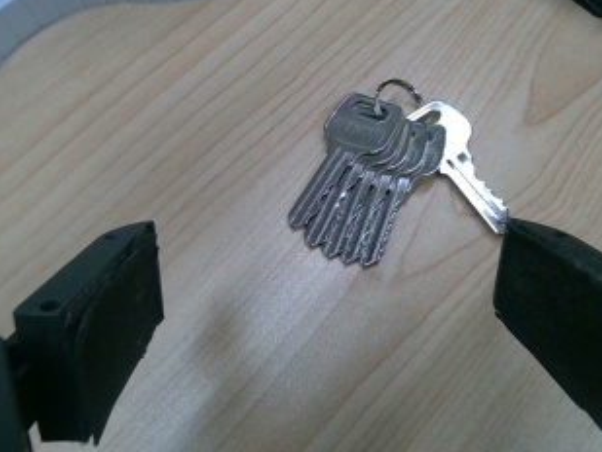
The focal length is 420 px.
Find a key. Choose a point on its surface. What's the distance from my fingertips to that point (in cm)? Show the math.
Where the fingertips would meet: at (320, 246), depth ≈ 11.4 cm
Key: at (458, 160), depth ≈ 13.7 cm
Forward = object depth - fingertip depth = 13.7 - 11.4 = 2.3 cm
Right of the fingertips ≈ 4.7 cm
Down from the fingertips ≈ -2.6 cm
Straight-line distance = sqrt(forward^2 + right^2 + down^2) = sqrt(2.3^2 + 4.7^2 + (-2.6)^2) = 5.8 cm
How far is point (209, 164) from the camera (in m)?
0.15
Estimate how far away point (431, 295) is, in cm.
12.3
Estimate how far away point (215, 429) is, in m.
0.11
